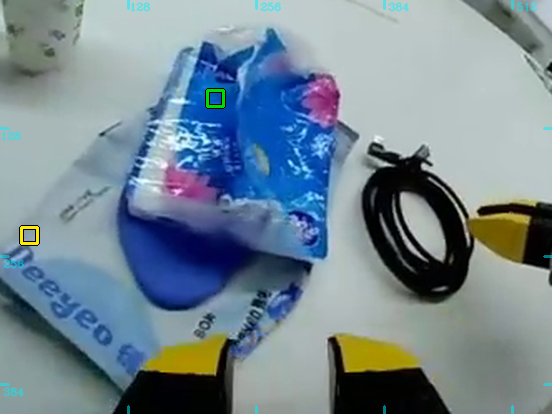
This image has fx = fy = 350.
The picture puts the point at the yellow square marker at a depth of one hundred thirty millimetres.
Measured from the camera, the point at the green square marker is two hundred two millimetres away.
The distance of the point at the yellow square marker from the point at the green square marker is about one hundred thirty millimetres.
